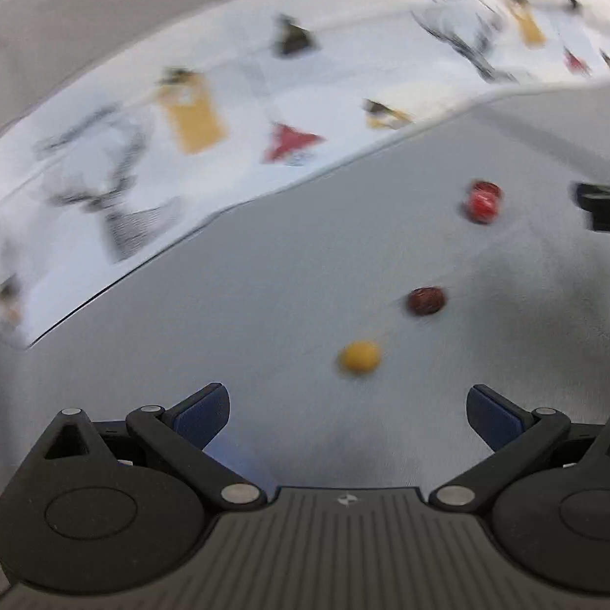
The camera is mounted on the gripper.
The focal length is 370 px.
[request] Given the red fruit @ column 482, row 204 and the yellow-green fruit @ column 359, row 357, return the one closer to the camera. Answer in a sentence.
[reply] The yellow-green fruit is closer to the camera.
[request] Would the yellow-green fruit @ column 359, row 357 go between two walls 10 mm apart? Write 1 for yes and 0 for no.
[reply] 0
